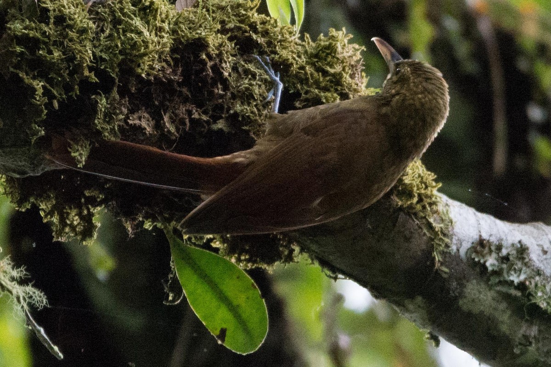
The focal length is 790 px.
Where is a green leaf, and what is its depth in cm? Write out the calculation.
Pixel: (221, 297)
Edge pixels: (167, 230), (260, 345)
Apparent size = √((260 − 167)² + (345 − 230)²) = 148 px
Actual size ≈ 7.9 cm
Depth = focal length × actual size / apparent size = 790 × 7.9 / 148 = 42.2 cm
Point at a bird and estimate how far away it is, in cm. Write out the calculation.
Pixel: (295, 158)
Edge pixels: (60, 167), (446, 117)
Apparent size = √((446 − 60)² + (167 − 117)²) = 389 px
Actual size ≈ 20.2 cm
Depth = focal length × actual size / apparent size = 790 × 20.2 / 389 = 41.0 cm
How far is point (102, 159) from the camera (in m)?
0.370
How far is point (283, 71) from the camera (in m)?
0.429
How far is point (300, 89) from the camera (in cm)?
43.6
